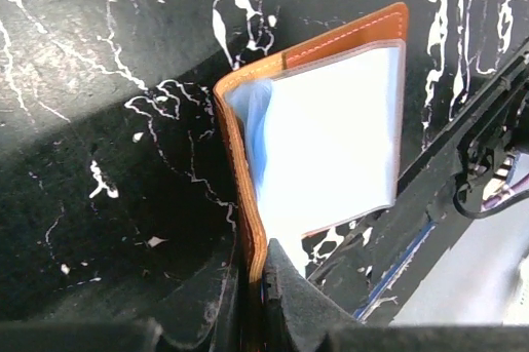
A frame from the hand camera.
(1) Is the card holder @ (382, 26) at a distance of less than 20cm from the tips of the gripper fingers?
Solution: yes
